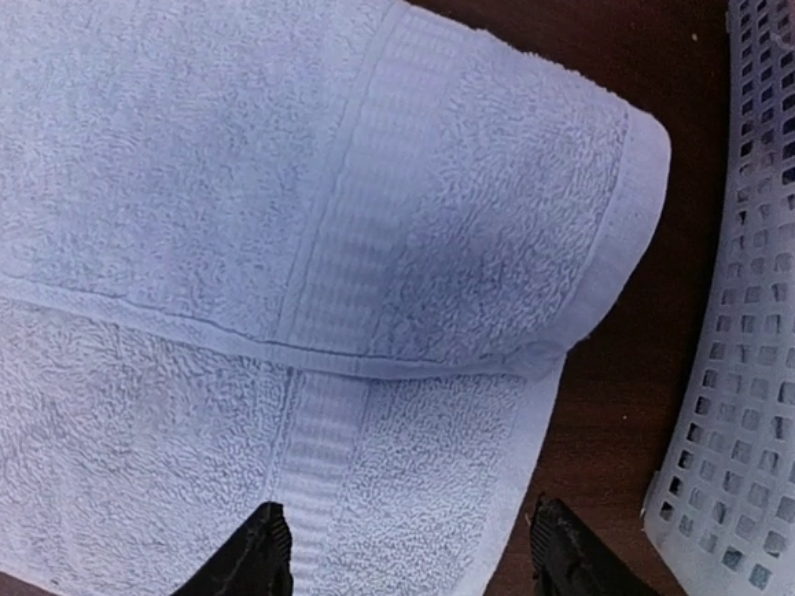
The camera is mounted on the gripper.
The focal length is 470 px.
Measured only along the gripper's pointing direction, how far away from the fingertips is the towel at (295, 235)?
5.0 centimeters
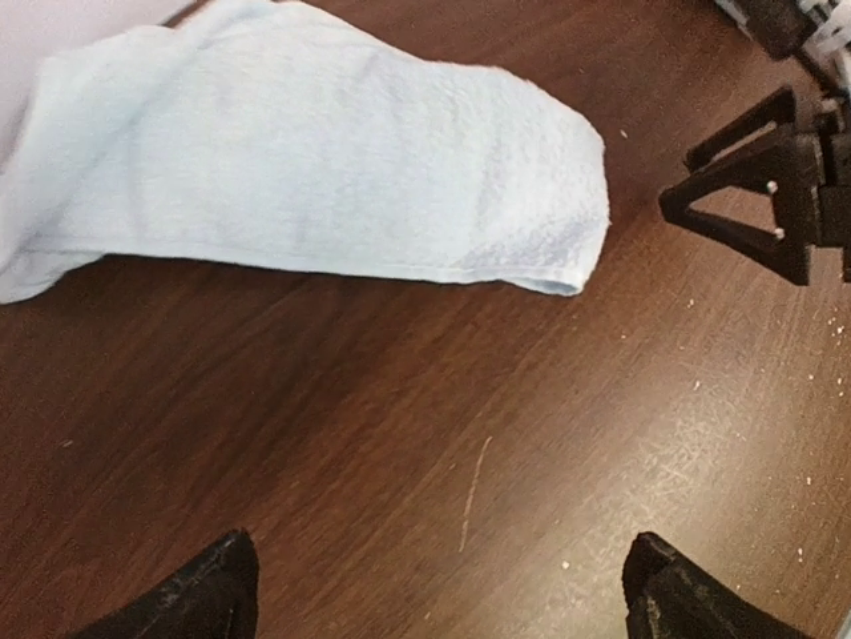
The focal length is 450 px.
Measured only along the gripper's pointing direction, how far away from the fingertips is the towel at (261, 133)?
13.5 centimeters
